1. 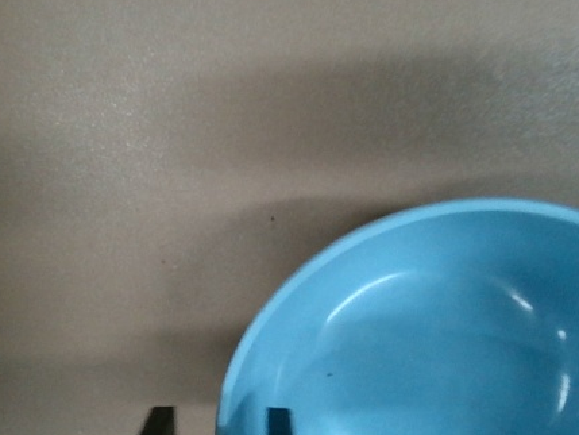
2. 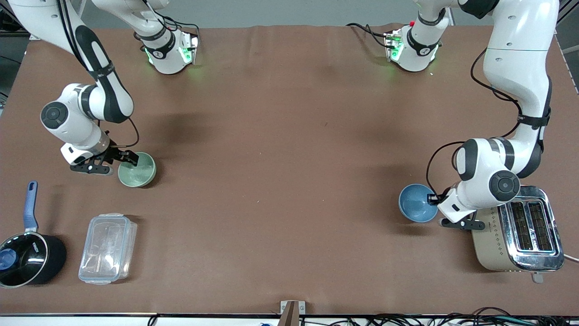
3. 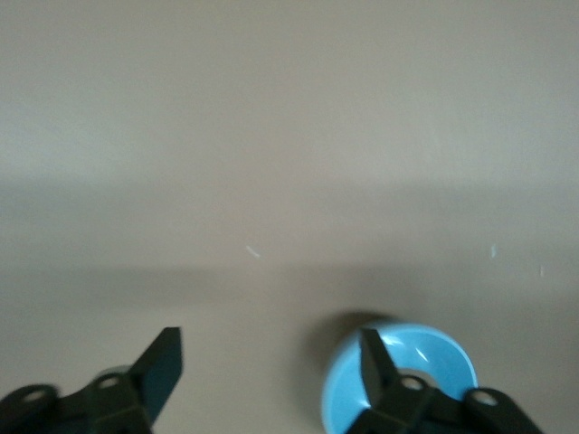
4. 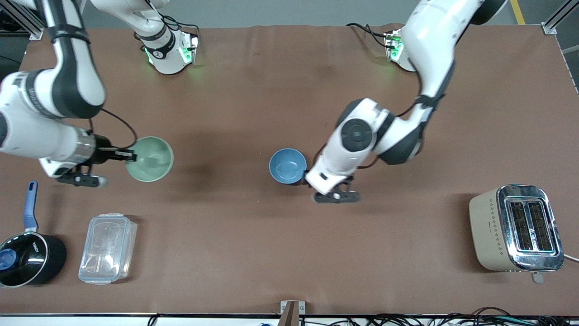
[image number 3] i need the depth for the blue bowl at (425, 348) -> About 32.0 cm
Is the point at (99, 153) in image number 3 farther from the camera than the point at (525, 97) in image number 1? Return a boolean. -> True
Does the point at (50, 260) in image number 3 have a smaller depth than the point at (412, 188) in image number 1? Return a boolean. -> False
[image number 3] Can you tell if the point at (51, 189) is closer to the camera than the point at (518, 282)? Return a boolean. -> True
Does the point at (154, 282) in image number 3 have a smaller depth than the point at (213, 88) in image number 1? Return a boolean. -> False
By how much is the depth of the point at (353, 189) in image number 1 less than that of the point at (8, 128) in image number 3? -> 10.6 cm
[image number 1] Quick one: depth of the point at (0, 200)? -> About 17.5 cm
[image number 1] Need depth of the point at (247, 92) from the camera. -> About 17.2 cm
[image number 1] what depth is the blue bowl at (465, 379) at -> About 17.8 cm
